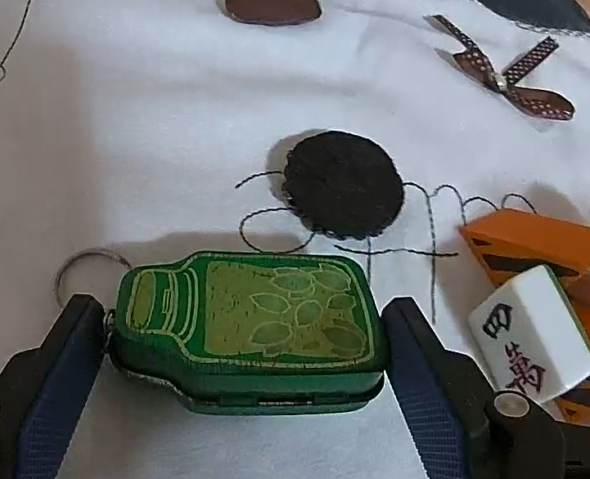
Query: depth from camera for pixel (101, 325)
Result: 113 millimetres.
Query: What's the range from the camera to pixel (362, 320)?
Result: 116 millimetres.
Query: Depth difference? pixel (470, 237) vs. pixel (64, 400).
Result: 87 millimetres.
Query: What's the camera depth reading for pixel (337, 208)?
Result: 162 millimetres.
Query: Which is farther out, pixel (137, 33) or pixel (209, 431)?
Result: Pixel (137, 33).
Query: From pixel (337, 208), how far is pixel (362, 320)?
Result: 54 millimetres.
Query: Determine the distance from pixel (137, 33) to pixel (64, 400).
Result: 157 millimetres.
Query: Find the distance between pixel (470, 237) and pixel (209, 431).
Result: 111 millimetres.
